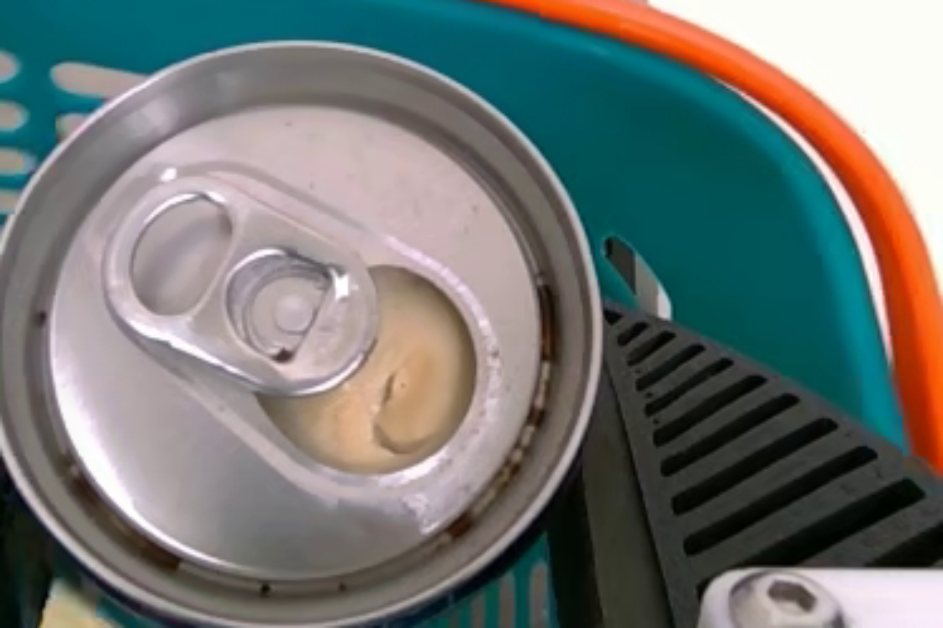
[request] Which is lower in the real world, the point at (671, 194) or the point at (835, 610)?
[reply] point at (671, 194)
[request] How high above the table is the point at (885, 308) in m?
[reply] 0.062
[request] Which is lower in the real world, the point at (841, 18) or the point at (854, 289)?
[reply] point at (841, 18)
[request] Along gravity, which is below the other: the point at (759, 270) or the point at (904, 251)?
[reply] point at (759, 270)
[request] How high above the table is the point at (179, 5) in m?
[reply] 0.026
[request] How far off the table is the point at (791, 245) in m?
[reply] 0.052
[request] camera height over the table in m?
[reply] 0.195
